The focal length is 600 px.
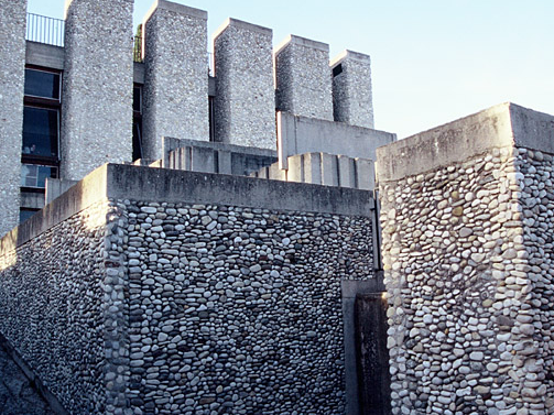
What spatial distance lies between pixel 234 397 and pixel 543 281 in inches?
212

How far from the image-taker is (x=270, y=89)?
93.1 feet

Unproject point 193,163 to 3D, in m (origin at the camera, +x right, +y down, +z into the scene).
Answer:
(-1.78, -0.94, 12.93)

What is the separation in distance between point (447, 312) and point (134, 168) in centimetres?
518

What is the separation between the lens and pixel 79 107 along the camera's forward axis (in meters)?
23.7

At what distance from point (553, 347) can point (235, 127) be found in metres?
22.2

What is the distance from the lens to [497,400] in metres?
6.29

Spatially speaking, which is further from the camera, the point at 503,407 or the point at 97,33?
the point at 97,33

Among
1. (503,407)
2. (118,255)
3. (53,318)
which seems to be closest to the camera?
(503,407)

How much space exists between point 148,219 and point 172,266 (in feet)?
2.71

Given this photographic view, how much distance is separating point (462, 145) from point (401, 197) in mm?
1096

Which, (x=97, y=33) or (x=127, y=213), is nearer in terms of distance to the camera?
(x=127, y=213)

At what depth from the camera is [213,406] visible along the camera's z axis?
9.44 meters

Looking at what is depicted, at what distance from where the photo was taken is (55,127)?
24753 millimetres

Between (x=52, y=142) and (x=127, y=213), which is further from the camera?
(x=52, y=142)

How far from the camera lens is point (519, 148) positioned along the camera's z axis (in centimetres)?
653

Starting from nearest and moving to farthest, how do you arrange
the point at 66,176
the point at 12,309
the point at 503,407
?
the point at 503,407 → the point at 12,309 → the point at 66,176

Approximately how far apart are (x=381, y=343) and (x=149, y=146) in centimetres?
1763

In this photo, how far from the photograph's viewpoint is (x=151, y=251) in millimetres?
9378

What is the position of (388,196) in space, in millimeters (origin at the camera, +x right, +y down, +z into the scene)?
(1475, -146, 7907)

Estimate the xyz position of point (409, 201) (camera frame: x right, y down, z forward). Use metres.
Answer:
(1.69, -0.07, 7.63)

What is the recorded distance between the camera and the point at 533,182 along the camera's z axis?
21.4ft

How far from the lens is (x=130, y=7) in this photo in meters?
25.4
